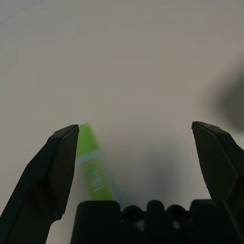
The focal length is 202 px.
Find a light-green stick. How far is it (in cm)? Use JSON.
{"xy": [92, 165], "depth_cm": 19.6}
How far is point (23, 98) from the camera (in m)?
0.247
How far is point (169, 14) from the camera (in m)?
0.297
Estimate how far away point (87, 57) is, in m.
0.270
